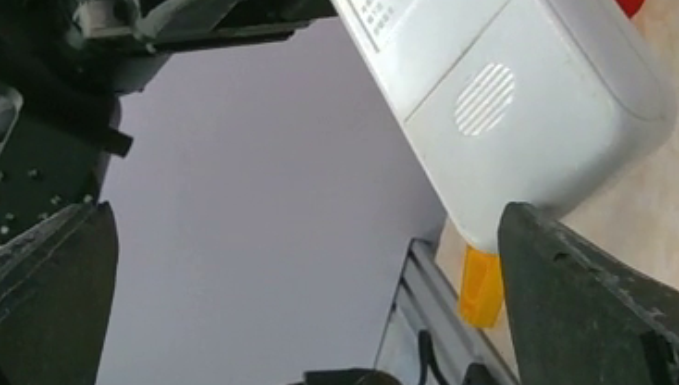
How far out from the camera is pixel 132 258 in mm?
771

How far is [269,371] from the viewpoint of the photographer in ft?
2.74

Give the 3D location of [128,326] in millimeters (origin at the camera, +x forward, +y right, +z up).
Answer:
(793, -206, -129)

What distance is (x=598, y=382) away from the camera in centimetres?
9.9

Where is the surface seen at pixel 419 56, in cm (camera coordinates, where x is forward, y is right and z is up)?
(16.2, 1.6, 2.8)

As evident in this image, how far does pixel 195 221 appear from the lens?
0.77 meters

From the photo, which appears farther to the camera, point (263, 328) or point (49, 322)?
point (263, 328)

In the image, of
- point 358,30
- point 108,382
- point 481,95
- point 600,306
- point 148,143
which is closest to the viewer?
point 600,306

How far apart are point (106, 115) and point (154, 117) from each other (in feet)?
1.31

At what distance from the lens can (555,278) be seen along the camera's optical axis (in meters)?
0.12

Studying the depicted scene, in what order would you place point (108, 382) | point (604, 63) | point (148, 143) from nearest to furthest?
point (604, 63)
point (148, 143)
point (108, 382)

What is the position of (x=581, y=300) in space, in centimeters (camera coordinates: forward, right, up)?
(10.4, 3.1, -1.4)

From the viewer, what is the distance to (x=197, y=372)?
822 millimetres

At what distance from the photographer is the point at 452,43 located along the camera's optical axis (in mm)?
154

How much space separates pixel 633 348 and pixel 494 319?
541 mm

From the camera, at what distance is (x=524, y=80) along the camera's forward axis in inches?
5.60

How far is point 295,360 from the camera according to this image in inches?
32.96

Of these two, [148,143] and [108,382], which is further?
[108,382]

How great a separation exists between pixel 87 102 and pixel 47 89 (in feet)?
0.06

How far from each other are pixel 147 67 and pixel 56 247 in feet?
0.68

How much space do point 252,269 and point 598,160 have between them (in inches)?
26.74

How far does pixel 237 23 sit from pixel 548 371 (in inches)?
5.56

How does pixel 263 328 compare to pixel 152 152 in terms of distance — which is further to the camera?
pixel 263 328
